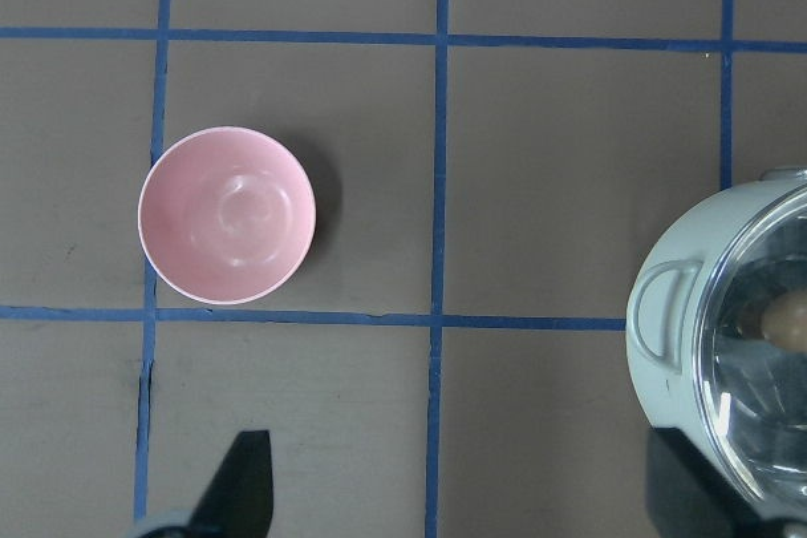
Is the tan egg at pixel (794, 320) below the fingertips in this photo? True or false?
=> False.
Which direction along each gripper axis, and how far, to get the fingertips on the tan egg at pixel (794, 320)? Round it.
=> The gripper should go 27 cm to the right, 4 cm down and 28 cm forward.
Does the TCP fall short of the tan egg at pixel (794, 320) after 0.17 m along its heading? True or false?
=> true
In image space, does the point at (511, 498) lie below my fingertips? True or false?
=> True.
